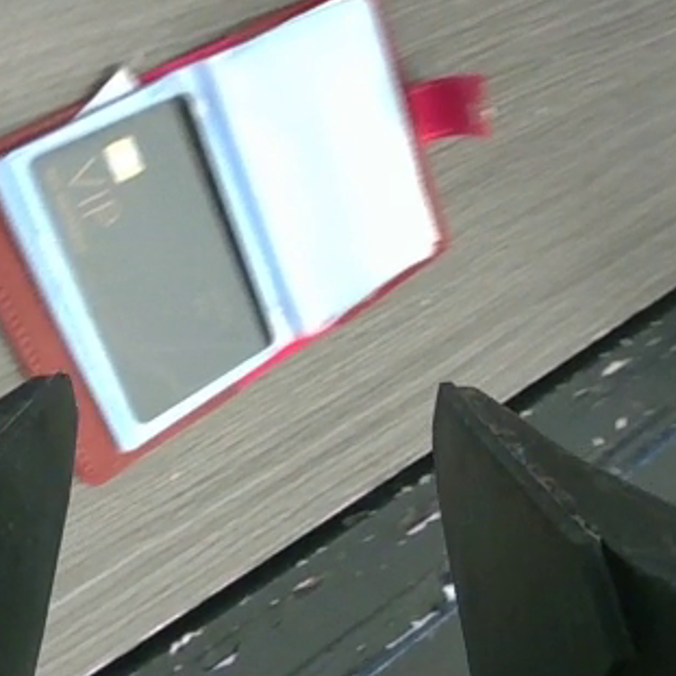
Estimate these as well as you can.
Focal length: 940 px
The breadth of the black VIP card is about 50 mm.
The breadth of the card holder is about 101 mm.
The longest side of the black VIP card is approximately 84 mm.
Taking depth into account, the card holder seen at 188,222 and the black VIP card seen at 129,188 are 22 mm apart.
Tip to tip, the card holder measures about 171 mm.
